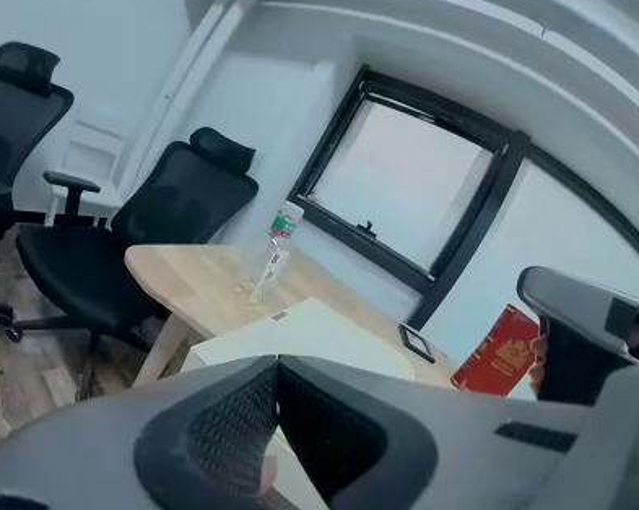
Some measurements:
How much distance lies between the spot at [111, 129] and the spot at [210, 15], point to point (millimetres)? 910 millimetres
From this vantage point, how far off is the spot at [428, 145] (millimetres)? 1184 millimetres
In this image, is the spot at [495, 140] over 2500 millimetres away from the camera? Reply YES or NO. NO
